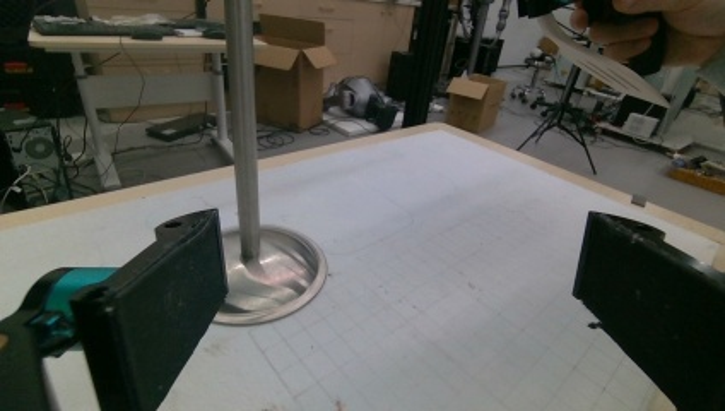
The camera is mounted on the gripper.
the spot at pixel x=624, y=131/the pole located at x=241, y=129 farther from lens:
spot at pixel x=624, y=131
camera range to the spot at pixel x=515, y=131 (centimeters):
307.9
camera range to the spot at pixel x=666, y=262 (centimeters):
6.2
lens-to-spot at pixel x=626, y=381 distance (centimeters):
30.5
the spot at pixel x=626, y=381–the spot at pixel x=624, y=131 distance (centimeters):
358.9
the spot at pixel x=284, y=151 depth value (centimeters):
215.5
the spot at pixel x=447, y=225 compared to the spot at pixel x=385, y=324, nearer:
spot at pixel x=385, y=324
